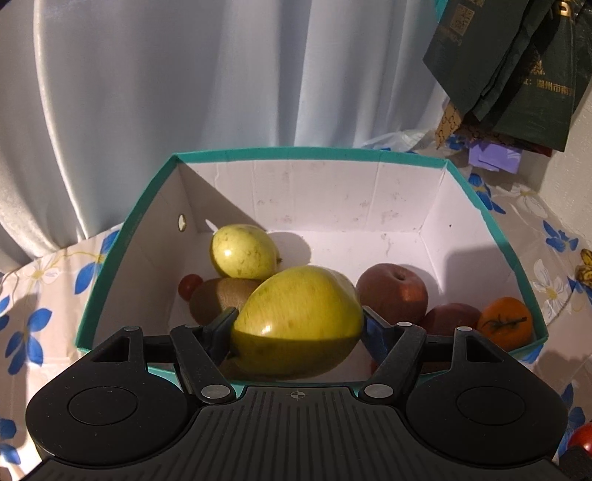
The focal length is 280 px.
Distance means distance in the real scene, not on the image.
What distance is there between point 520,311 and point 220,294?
0.22m

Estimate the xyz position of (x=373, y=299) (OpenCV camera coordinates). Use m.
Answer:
(0.061, 0.043, 0.209)

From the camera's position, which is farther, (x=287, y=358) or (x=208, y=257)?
(x=208, y=257)

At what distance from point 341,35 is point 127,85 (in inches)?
11.28

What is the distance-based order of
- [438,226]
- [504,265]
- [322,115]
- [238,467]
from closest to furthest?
[238,467], [504,265], [438,226], [322,115]

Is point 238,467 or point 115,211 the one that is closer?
point 238,467

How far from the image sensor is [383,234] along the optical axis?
1.059 ft

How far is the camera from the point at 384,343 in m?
0.10

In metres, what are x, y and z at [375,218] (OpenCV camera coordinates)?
(0.092, -0.030, 0.312)

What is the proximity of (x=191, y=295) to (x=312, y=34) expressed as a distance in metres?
0.36

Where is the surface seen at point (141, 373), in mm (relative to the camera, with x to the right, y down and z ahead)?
(-43, 36, 61)

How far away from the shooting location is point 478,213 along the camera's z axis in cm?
20.5

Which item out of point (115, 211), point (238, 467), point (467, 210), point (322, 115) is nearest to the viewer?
point (238, 467)

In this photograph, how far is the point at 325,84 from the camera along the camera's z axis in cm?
35.7

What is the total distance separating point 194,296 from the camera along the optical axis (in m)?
0.22

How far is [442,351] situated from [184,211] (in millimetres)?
275

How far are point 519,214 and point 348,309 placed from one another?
0.45m

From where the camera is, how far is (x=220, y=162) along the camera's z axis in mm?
257

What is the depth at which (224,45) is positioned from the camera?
26.6cm

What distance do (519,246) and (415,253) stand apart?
7.60 inches

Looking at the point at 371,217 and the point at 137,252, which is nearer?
the point at 137,252

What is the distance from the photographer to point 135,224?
190 millimetres

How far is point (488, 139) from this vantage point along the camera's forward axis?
12.24 inches
